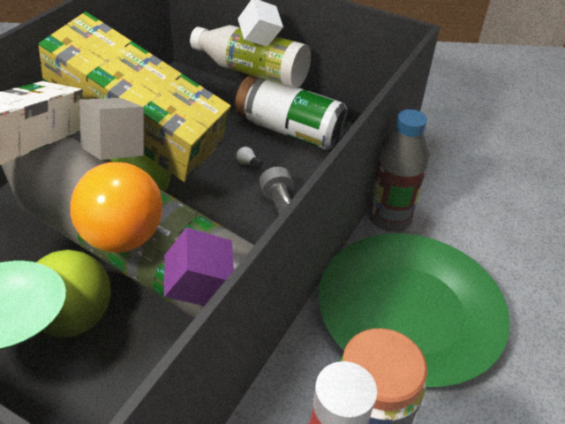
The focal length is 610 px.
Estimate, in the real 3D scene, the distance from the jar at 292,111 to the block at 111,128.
275 millimeters.
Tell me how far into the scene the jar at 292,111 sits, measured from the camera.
774 millimeters.
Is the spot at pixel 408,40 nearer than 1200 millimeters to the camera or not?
Yep.
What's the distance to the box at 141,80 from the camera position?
635 millimeters.
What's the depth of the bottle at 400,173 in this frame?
643 millimeters.
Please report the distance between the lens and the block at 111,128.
565 millimeters.
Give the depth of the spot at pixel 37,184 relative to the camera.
576 millimeters.
